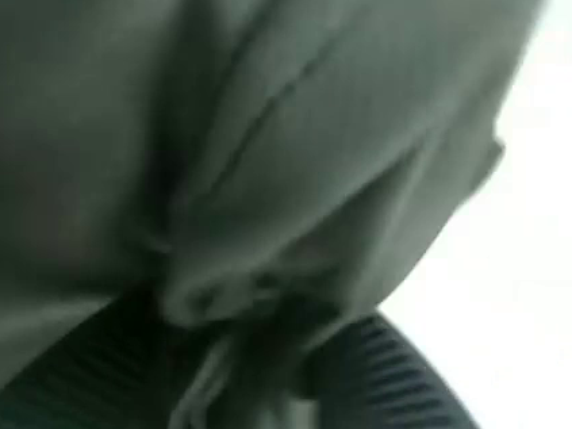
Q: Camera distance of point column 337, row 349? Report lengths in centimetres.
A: 10.5 centimetres
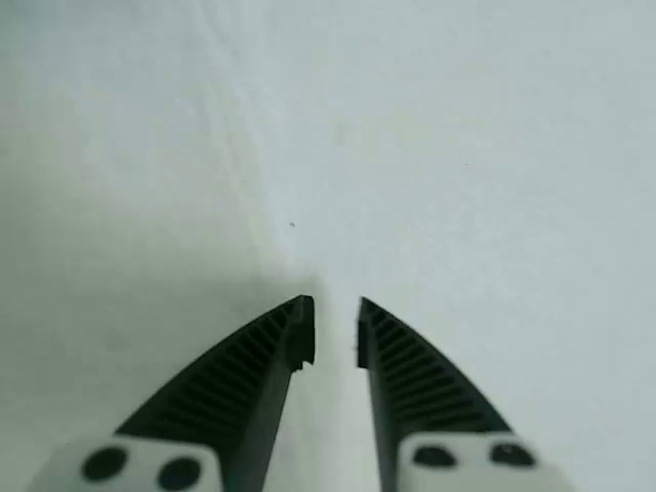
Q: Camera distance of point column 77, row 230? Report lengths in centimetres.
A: 12.5 centimetres
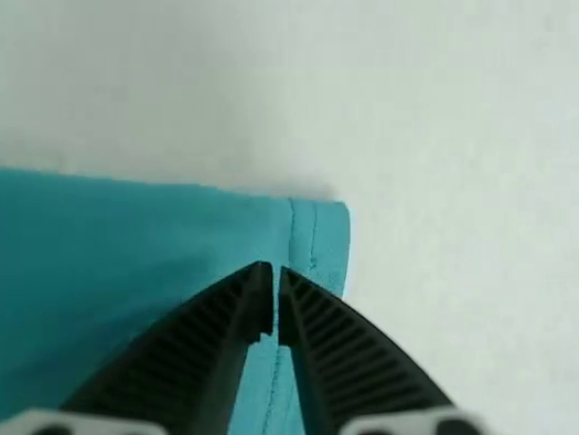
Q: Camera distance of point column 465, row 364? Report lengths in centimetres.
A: 17.7 centimetres
